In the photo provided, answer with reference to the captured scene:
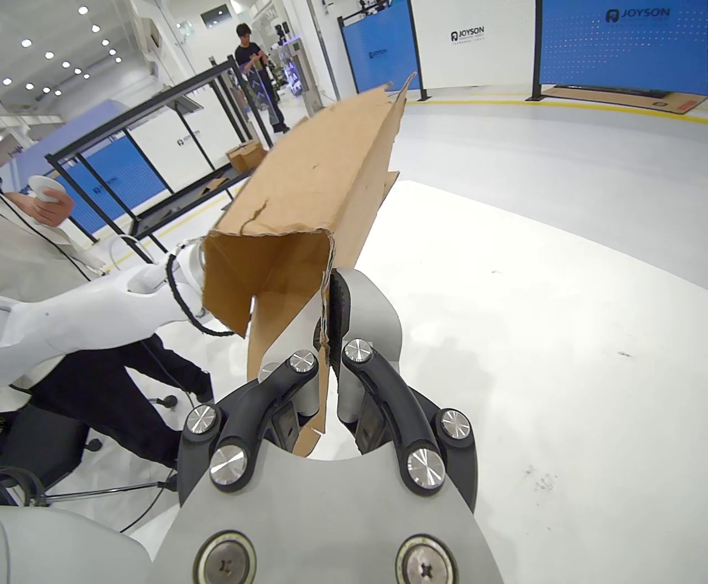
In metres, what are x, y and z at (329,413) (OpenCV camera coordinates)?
(-0.012, 0.163, 0.334)

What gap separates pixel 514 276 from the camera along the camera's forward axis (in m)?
0.372

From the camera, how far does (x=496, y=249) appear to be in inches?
16.39

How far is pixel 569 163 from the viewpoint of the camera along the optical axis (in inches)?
59.64

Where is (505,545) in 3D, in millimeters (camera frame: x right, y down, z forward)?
(141, 218, 201)

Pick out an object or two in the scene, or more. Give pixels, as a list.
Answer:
- carton (308, 206)

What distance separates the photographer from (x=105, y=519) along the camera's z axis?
984 mm

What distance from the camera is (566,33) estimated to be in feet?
5.661

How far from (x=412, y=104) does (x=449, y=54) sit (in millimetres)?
754

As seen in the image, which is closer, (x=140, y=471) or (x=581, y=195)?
(x=140, y=471)

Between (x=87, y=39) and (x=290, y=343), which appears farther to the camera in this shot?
(x=87, y=39)

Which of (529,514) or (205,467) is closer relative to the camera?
(205,467)

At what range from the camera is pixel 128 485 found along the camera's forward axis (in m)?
1.061

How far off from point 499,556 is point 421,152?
2.575 meters

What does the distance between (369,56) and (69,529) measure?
414.1 centimetres

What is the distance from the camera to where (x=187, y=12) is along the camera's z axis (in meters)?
3.585

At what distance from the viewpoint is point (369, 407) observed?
0.272 feet

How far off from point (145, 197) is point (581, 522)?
4.130m
